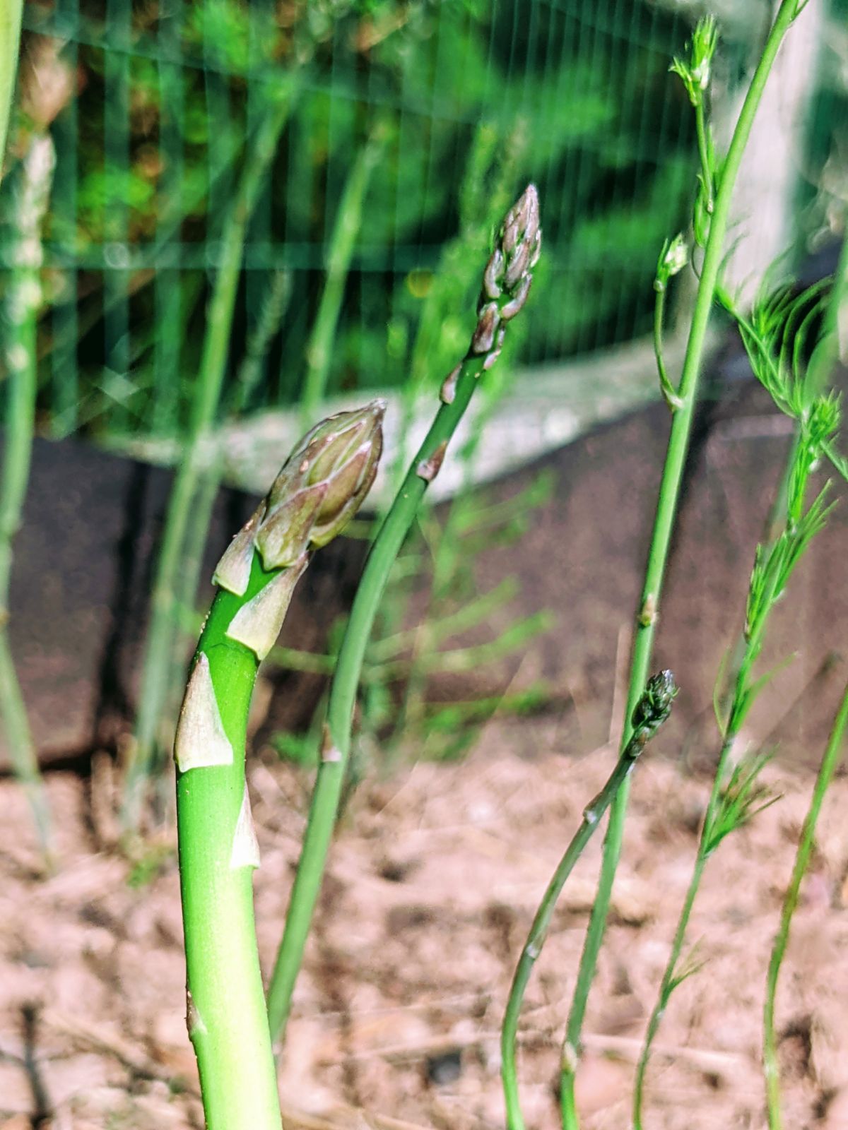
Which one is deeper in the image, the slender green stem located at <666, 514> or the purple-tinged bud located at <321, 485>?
It's the slender green stem.
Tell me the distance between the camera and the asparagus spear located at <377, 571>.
Close to 35 cm.
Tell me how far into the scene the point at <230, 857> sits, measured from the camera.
Maybe 30 cm.
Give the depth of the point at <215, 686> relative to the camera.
Close to 30 cm.
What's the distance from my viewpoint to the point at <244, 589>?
About 30 cm.
